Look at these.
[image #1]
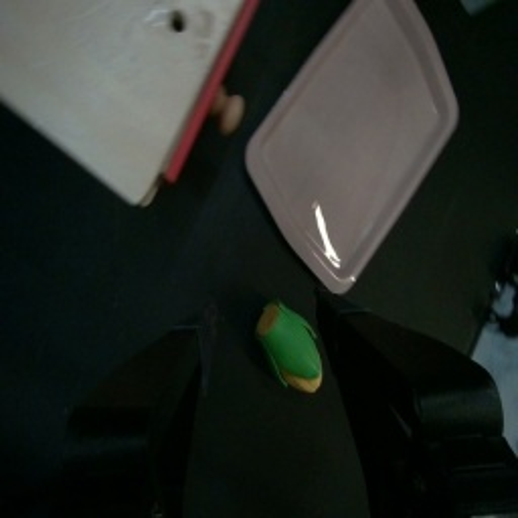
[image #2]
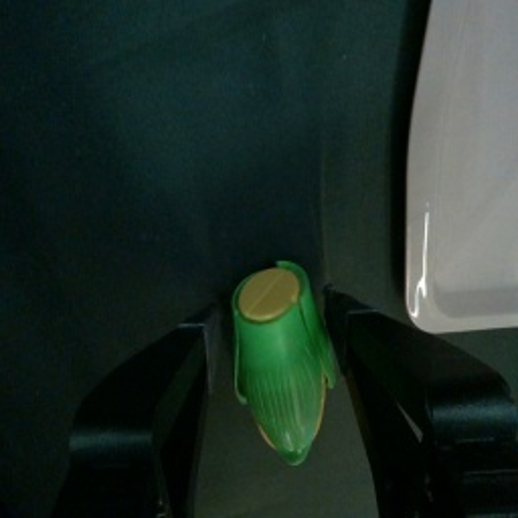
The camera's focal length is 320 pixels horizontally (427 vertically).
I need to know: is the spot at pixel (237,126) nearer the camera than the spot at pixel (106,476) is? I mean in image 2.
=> No
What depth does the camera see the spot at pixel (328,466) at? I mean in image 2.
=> 7.4 in
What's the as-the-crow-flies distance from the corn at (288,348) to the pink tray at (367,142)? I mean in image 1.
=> 6.5 in
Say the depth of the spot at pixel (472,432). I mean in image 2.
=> 2.9 in
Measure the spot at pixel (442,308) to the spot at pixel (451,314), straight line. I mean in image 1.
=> 0.6 in
